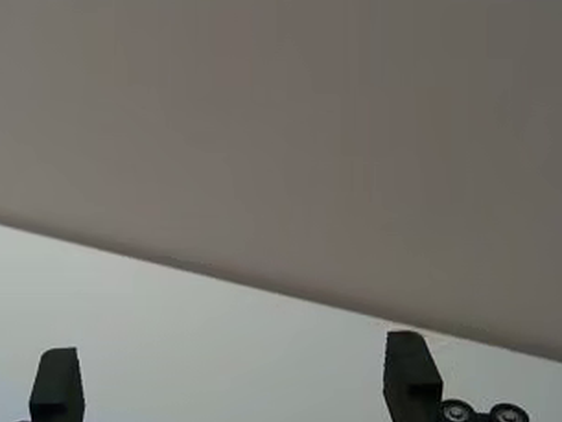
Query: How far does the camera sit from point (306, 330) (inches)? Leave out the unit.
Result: 16.7
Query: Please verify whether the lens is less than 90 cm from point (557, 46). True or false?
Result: true
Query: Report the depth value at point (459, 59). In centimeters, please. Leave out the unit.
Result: 39.6
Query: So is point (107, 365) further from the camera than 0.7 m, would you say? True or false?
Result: false
